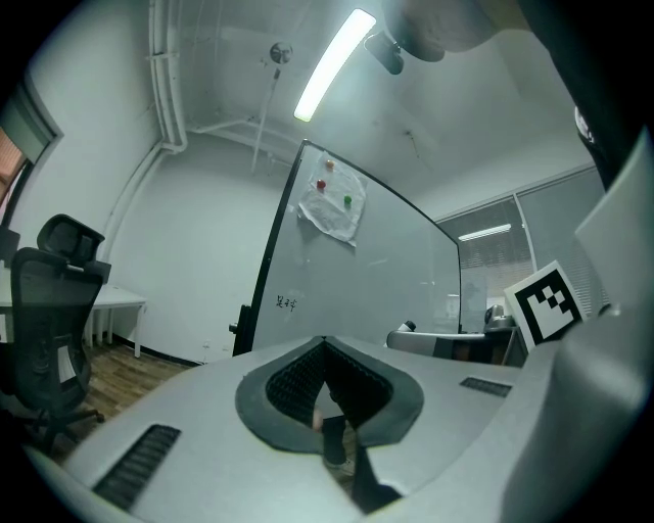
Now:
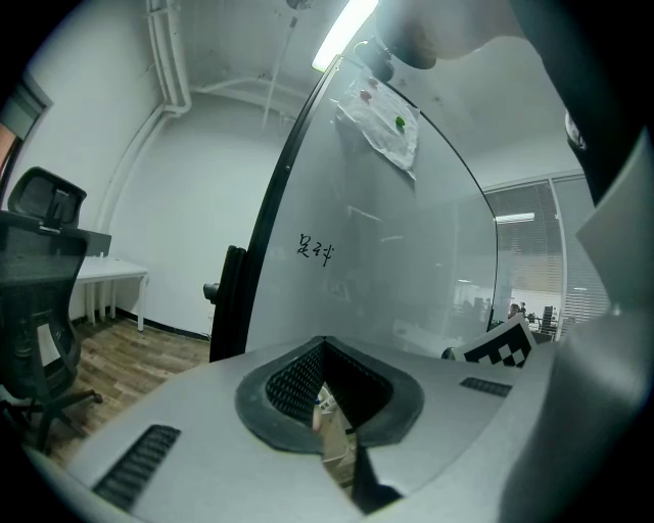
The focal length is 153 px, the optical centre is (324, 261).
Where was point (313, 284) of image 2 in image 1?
[285, 321]
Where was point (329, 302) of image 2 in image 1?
[295, 331]
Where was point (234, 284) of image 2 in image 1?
[245, 323]
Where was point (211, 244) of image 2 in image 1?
[208, 276]
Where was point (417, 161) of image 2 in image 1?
[359, 229]
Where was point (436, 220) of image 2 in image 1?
[376, 269]
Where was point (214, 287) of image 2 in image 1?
[234, 325]
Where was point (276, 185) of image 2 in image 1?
[263, 271]
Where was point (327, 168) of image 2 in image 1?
[291, 255]
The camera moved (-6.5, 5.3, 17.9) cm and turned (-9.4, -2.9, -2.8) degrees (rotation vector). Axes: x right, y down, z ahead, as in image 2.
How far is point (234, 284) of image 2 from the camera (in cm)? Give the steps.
In image 1: (245, 323)
Lens distortion: too large to triangulate
Depth ~ 14.9 cm
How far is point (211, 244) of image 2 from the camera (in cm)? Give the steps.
In image 1: (208, 276)
Lens distortion: too large to triangulate
Depth ~ 157.4 cm
